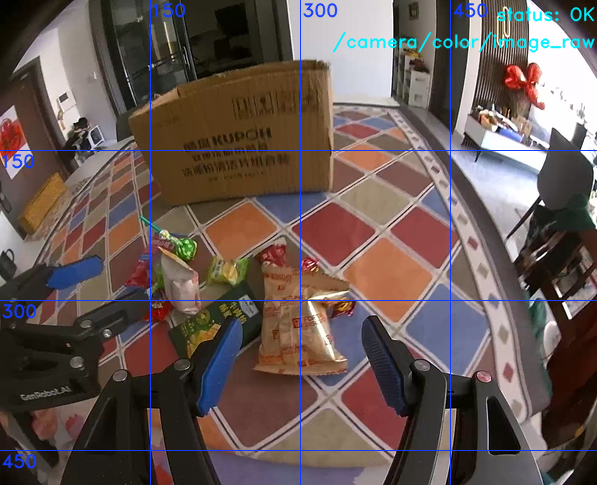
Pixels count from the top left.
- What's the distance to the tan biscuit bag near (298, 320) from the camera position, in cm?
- Estimated at 14.6 cm.
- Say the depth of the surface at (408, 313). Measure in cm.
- That's 17.7 cm.
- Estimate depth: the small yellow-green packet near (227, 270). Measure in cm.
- Roughly 20.3 cm.
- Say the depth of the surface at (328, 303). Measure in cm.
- It's roughly 15.9 cm from the lens.
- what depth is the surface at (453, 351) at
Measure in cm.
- The surface at (453, 351) sits about 14.8 cm away.
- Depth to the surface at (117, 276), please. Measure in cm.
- Around 22.9 cm.
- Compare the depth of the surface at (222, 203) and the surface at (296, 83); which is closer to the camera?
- The surface at (296, 83) is in front.
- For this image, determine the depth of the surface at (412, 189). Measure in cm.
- The surface at (412, 189) sits about 27.3 cm away.
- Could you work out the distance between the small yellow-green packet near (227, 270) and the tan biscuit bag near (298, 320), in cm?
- My estimate is 9.1 cm.
